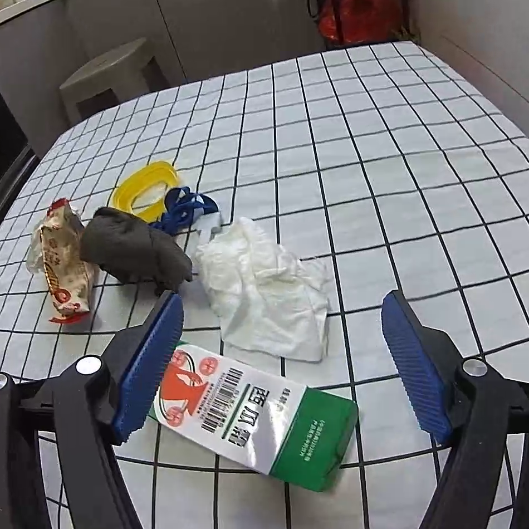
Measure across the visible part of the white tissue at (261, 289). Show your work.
Real size ≈ 7.2 cm
Edge pixels: (249, 349), (272, 241)
Apparent size = √((272 - 249)² + (349 - 241)²) = 110 px
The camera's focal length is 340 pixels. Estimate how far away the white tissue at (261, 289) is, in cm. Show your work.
Distance = focal length × real size / apparent size = 340 × 7.2 / 110 = 22.3 cm
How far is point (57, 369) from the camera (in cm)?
20.8
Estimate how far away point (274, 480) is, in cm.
13.8
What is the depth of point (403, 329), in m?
0.09
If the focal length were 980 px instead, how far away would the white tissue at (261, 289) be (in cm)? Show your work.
Distance = focal length × real size / apparent size = 980 × 7.2 / 110 = 64.1 cm
